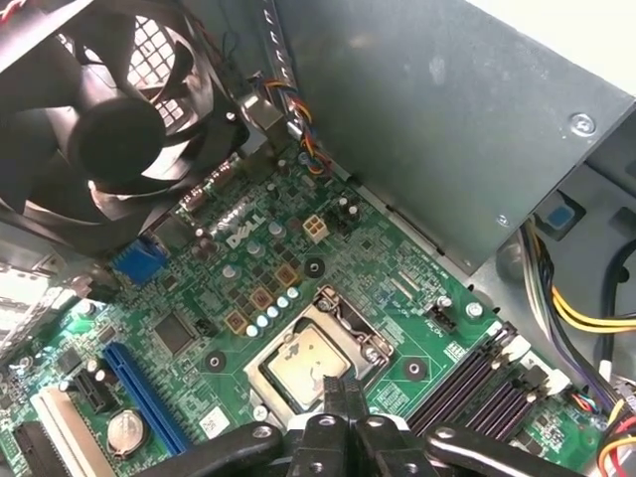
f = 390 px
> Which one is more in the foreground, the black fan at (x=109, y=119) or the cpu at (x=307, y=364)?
the black fan
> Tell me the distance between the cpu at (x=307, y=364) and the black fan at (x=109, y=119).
142 mm
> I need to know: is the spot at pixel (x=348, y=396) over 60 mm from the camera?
yes
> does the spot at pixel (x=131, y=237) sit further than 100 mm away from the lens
yes
